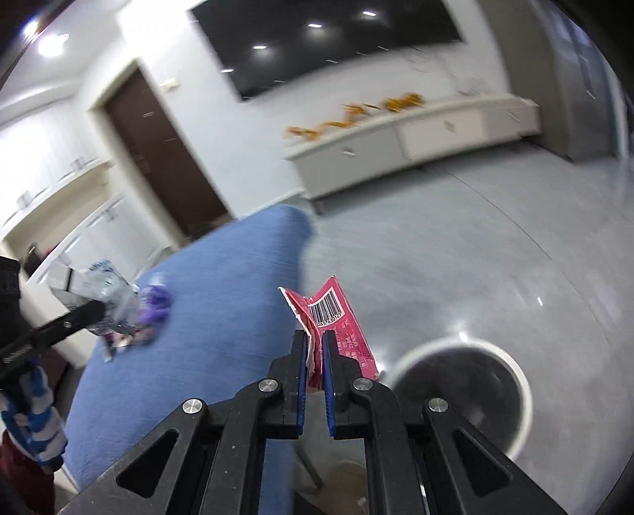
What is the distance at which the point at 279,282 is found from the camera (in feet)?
0.984

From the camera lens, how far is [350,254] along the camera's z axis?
1039mm

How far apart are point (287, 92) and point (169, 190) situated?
1.673m

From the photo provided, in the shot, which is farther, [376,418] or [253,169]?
[253,169]

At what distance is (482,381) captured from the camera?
1.044ft

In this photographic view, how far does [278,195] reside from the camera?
1647 mm

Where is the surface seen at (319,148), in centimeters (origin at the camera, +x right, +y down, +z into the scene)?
(3.5, -66.8, 116.4)

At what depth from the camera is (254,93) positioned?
1.106 meters

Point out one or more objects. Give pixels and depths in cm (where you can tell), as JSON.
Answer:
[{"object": "brown door", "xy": [166, 158], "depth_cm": 190.1}, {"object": "red wrapper", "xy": [337, 321]}]

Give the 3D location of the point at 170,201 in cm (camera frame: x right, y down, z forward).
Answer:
(-152.3, -79.1, 221.0)

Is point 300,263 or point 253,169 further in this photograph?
point 253,169

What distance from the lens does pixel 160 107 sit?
1550 millimetres

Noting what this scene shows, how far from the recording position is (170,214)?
2306 mm

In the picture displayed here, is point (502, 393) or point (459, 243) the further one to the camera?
point (459, 243)

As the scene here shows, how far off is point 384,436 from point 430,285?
786 mm

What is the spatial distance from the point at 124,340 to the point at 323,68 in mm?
1592

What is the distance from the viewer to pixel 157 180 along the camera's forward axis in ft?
6.689

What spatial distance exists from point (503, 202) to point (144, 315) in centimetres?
133.7
